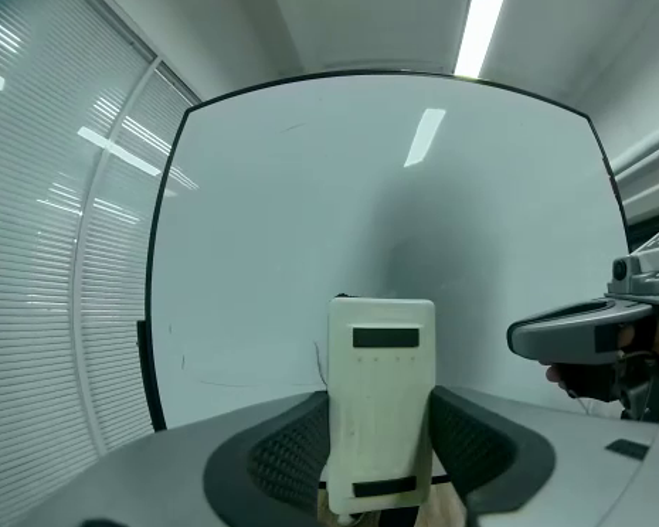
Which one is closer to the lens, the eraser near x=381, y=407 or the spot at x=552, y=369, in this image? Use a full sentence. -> Checking the eraser near x=381, y=407 against the spot at x=552, y=369, the one with less depth is the eraser near x=381, y=407.
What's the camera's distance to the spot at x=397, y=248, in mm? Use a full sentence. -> The camera is separated from the spot at x=397, y=248 by 339mm.
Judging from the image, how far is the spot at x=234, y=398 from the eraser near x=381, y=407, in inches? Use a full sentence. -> Measured in 3D, the distance from the spot at x=234, y=398 to the eraser near x=381, y=407 is 15.2in.
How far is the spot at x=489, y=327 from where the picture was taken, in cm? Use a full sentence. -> From where the picture was taken, the spot at x=489, y=327 is about 28.1cm away.
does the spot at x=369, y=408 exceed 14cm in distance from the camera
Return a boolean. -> false
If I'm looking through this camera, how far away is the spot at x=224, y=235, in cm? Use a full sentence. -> The depth of the spot at x=224, y=235 is 41.1cm.
